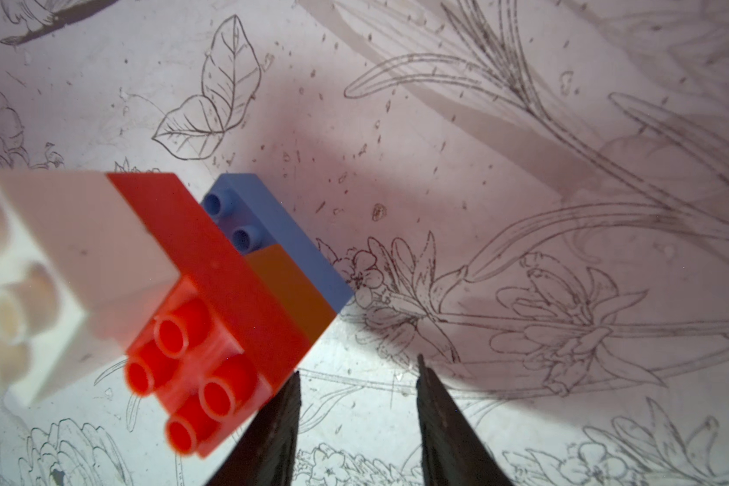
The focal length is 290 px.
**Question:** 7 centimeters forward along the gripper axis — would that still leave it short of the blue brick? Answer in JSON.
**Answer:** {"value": false}

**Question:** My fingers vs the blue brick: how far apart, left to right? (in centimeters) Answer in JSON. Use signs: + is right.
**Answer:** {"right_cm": -4.1}

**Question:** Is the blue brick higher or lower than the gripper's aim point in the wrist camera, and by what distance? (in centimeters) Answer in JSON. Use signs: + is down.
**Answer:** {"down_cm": -4.4}

